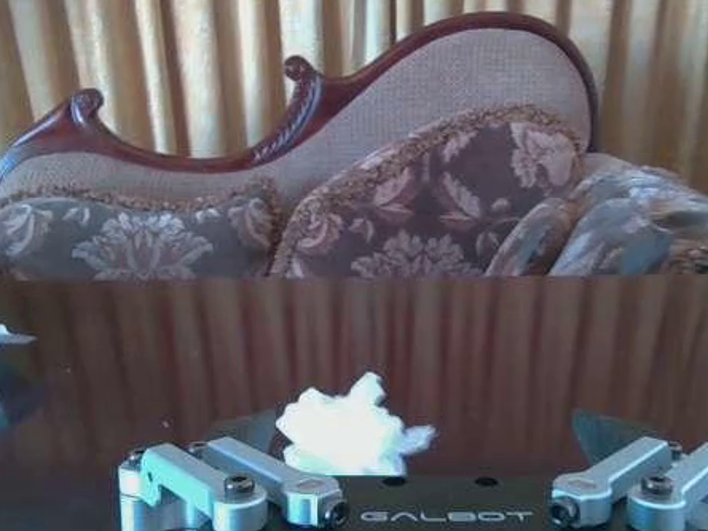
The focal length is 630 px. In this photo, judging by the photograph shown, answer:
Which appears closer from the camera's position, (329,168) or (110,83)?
(329,168)

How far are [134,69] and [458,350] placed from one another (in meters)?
2.074

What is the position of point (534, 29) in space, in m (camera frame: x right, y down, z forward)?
(0.471, -0.614, 1.601)

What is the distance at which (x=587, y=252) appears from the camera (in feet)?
3.352

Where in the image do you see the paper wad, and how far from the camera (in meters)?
(351, 426), 0.310 meters

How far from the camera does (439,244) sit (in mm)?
1450

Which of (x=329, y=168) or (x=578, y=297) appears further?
(x=329, y=168)

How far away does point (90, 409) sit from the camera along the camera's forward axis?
1.248 feet

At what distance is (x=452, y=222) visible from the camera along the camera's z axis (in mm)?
1450

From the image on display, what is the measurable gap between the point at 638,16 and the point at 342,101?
1.160 meters

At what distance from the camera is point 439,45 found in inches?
63.71

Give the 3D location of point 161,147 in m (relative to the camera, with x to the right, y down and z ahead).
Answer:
(-0.675, -0.417, 2.259)

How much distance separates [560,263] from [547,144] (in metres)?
0.442

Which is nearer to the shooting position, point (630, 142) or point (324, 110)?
point (324, 110)

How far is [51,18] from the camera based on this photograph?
2154mm

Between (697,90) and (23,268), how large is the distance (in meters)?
2.176

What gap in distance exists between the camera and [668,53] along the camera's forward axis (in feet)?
6.998

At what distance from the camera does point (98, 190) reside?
1.593 metres
